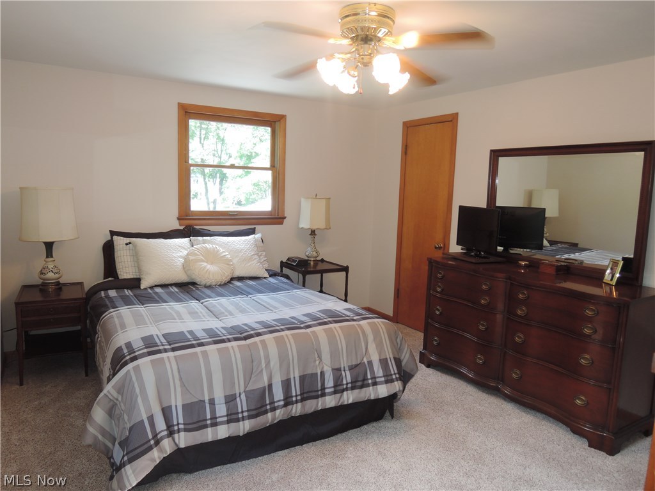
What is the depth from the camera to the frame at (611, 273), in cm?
282.6
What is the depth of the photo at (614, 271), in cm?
282.6
